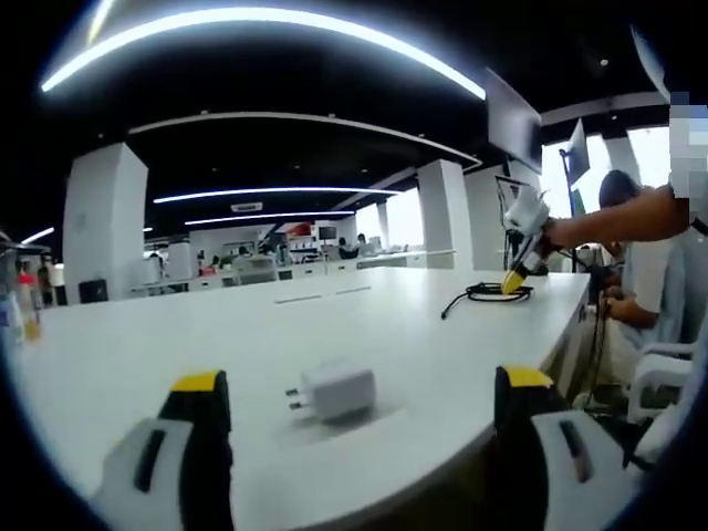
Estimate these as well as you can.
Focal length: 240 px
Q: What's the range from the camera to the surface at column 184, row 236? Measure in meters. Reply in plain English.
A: 4.88 metres, roughly.
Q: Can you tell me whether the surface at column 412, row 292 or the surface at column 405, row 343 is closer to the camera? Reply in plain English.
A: The surface at column 405, row 343 is closer.
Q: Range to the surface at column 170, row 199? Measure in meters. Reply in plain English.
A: Its depth is about 3.68 metres.
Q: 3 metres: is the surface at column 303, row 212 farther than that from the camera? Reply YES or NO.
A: YES
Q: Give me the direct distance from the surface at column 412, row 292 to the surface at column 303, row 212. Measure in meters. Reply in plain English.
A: They're about 6.05 metres apart.
